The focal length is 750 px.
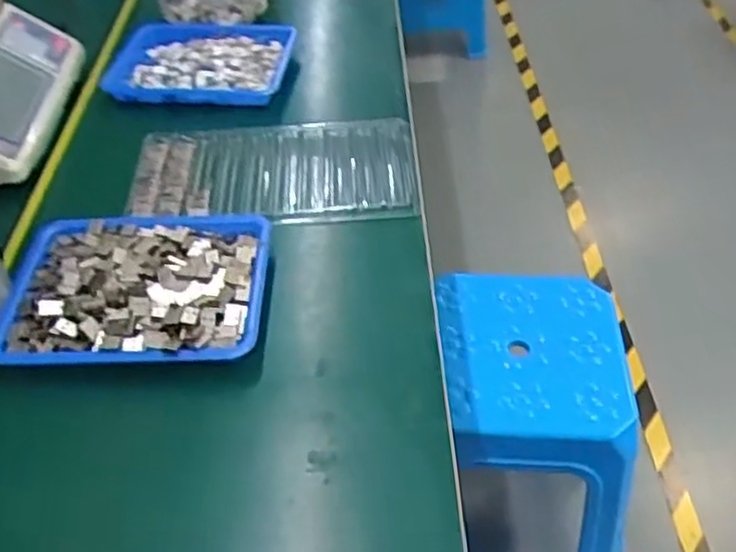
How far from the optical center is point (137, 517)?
0.53 metres

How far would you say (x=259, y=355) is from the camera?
59.3 cm

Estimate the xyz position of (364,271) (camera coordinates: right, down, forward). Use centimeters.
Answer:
(-0.3, -0.4, 68.6)

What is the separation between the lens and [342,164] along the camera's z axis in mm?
859

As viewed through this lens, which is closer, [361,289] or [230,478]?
[230,478]

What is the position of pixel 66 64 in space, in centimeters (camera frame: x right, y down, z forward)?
(-37.2, -26.1, 92.0)

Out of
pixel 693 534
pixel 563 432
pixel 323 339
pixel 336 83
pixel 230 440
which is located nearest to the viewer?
pixel 230 440

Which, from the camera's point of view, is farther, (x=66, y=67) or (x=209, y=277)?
(x=66, y=67)

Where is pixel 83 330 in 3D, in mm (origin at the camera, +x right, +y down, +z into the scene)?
(-230, 44, 604)

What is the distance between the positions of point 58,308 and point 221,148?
294 mm

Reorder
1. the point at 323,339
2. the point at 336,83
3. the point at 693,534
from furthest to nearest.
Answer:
the point at 693,534, the point at 336,83, the point at 323,339

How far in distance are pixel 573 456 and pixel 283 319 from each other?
46.3cm

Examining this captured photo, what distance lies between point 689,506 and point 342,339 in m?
0.96

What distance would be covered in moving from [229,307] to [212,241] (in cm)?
9.4

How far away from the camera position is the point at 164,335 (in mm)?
594

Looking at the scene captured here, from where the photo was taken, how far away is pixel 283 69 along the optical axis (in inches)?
38.16

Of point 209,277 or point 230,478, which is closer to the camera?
point 230,478

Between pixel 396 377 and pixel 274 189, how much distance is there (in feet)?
1.12

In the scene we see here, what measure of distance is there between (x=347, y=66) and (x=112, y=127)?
1.052ft

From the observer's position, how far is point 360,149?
854 mm

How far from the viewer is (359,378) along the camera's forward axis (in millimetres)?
598

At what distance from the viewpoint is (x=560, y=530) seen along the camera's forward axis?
3.983 feet

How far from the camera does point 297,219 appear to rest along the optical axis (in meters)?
0.74
